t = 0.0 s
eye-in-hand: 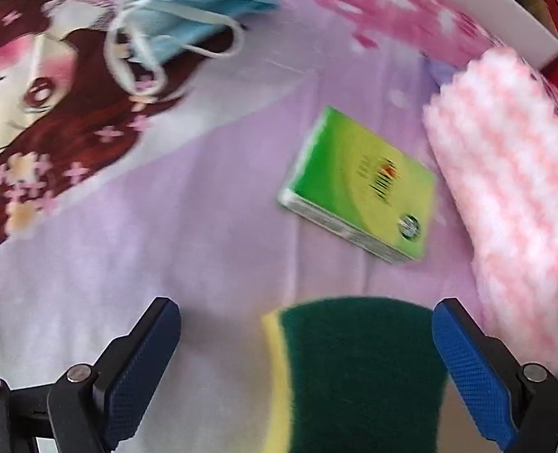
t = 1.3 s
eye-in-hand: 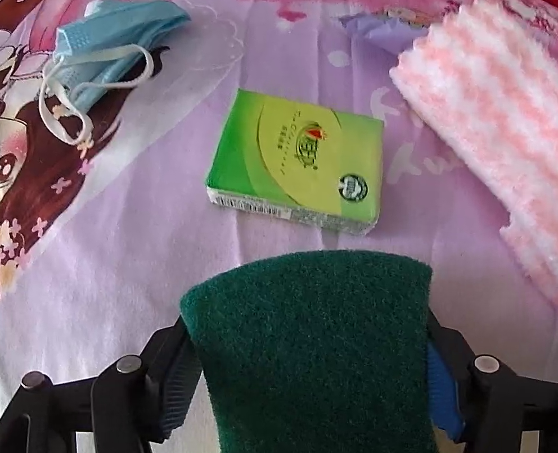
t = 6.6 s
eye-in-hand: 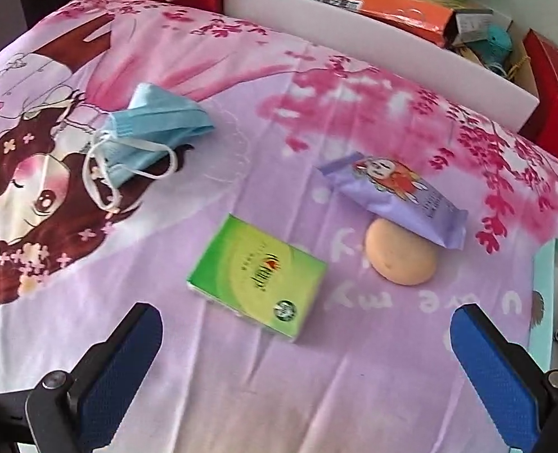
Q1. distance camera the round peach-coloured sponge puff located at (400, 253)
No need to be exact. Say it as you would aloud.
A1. eight inches

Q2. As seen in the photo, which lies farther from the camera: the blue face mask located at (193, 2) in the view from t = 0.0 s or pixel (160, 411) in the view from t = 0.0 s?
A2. the blue face mask located at (193, 2) in the view from t = 0.0 s

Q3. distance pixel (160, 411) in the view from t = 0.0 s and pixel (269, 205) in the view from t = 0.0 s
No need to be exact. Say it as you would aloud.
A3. four inches

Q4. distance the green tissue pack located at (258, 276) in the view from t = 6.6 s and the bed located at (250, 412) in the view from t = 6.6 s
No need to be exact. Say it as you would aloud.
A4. three inches

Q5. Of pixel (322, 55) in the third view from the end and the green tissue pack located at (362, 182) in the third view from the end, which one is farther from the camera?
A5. pixel (322, 55) in the third view from the end

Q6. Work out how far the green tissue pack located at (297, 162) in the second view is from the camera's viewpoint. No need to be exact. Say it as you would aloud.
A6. five inches

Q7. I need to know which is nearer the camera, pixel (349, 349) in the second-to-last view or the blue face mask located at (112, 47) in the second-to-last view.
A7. pixel (349, 349) in the second-to-last view

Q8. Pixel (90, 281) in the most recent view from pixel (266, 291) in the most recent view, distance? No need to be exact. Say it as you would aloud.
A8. four inches

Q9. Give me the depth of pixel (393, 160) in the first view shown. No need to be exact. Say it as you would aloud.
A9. six inches

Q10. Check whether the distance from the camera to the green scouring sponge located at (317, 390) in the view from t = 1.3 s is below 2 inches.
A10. no

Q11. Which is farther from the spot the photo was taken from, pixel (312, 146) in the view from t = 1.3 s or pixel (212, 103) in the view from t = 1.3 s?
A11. pixel (212, 103) in the view from t = 1.3 s

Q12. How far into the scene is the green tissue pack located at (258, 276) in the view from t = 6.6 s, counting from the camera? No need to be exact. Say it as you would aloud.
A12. seven inches

